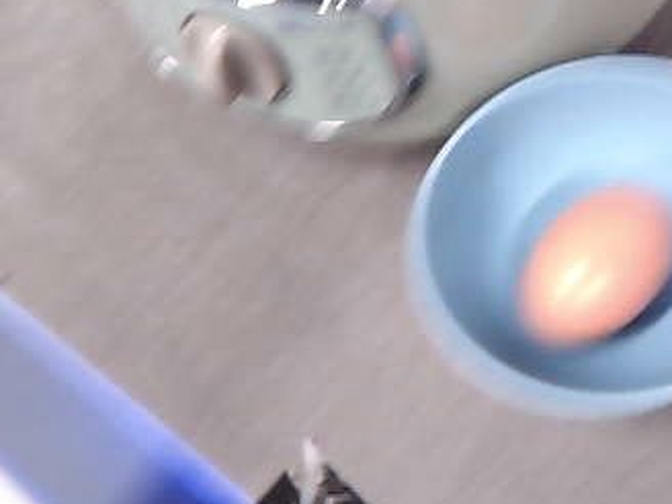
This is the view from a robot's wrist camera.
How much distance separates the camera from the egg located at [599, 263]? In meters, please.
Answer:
It's 0.317 meters away.
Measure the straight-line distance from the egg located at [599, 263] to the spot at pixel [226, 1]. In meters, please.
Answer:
Roughly 0.152 meters.
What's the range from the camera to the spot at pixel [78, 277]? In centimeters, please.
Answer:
I'd say 40.8 centimeters.
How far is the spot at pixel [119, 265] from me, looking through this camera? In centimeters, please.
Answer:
The spot at pixel [119, 265] sits about 40.6 centimeters away.
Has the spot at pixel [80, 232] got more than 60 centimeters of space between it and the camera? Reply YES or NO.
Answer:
NO
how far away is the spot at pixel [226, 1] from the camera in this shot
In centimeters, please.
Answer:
I'd estimate 30.4 centimeters.
